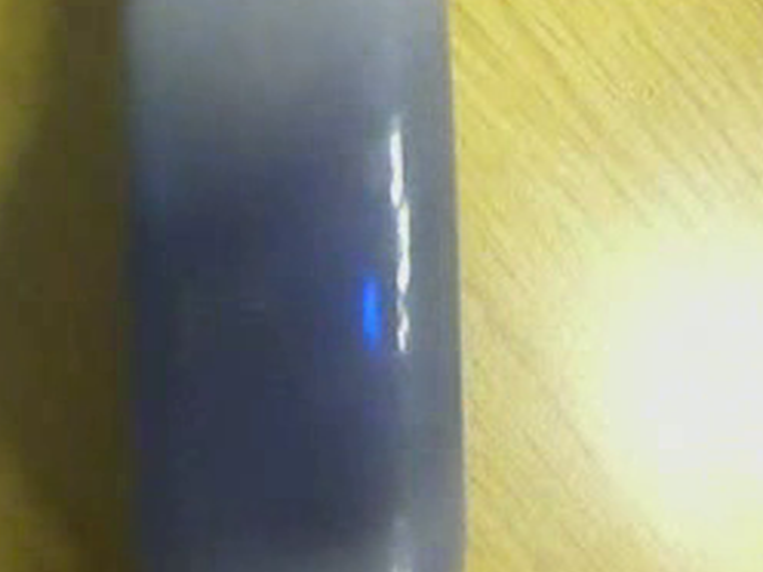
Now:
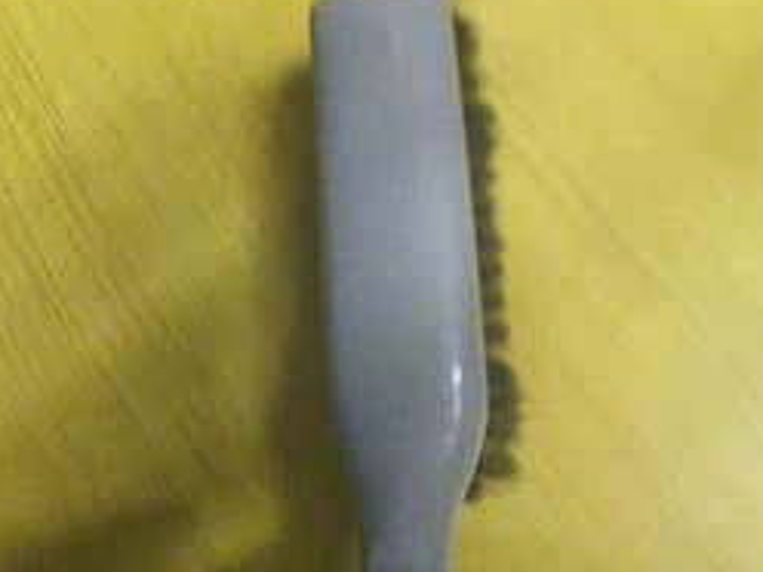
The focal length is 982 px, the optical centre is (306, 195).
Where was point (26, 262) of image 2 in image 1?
out of view
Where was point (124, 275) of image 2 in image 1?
out of view
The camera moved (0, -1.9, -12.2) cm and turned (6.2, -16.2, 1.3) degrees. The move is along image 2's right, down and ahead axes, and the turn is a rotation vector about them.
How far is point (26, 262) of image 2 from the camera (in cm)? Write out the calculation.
Match in image 1: out of view, so can't triangulate
Depth by eye ≈ 30.3 cm
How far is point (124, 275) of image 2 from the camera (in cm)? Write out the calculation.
Match in image 1: out of view, so can't triangulate
Depth by eye ≈ 29.4 cm
